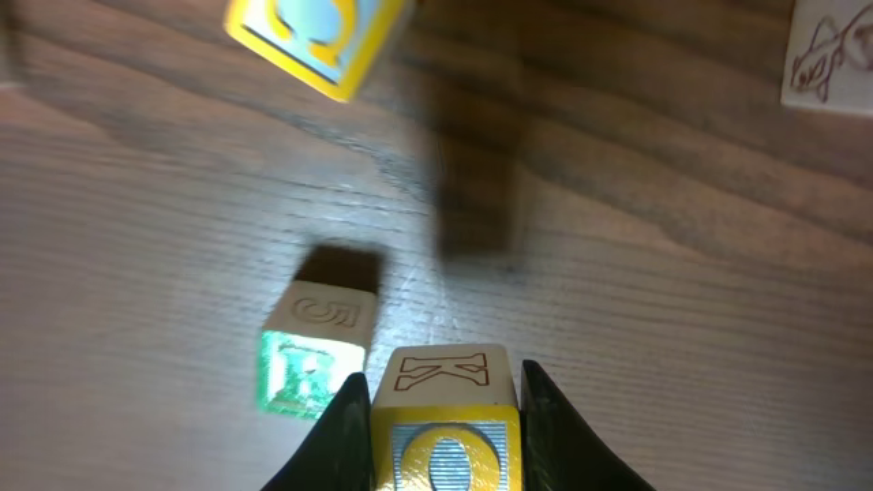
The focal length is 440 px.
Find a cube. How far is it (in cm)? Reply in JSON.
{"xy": [444, 420], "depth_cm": 7.9}
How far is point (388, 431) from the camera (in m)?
0.081
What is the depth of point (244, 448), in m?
0.178
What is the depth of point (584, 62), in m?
0.121
